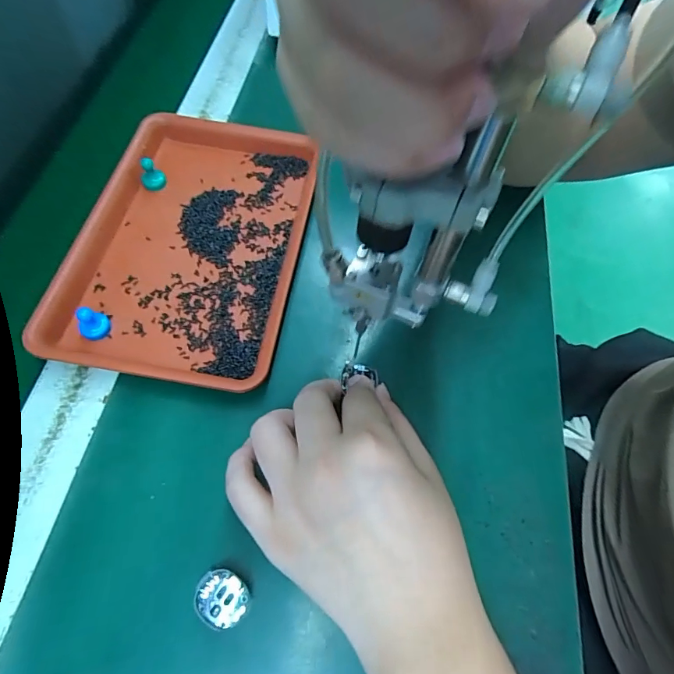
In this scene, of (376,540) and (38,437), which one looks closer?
(376,540)

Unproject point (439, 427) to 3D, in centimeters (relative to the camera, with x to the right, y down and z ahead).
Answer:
(6.5, 5.7, 27.4)

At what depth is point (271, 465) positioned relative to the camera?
0.708 ft

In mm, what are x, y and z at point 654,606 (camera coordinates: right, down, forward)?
(189, 161, 260)

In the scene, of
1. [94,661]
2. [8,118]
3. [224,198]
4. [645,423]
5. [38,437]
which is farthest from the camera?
[8,118]

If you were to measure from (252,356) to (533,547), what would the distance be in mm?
208

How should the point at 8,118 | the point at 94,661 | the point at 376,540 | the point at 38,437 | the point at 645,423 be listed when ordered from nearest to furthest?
1. the point at 376,540
2. the point at 94,661
3. the point at 38,437
4. the point at 645,423
5. the point at 8,118

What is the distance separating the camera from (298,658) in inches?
8.79

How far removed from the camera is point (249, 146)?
384 millimetres

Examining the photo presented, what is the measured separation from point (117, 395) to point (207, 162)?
218mm

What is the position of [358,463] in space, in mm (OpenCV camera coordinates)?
(10, 56, 194)

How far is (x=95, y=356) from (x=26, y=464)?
2.87 inches

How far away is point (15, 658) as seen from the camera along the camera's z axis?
0.714 feet

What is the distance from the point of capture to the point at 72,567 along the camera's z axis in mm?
240

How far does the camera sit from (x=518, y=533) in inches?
10.06

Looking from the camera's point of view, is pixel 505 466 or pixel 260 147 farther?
pixel 260 147

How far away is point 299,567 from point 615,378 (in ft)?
1.242

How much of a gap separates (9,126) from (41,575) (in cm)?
137.4

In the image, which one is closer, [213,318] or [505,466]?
[505,466]

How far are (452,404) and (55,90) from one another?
1.394 meters

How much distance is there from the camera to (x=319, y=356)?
0.304m

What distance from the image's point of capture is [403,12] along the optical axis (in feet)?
0.296

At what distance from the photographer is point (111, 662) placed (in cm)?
22.0
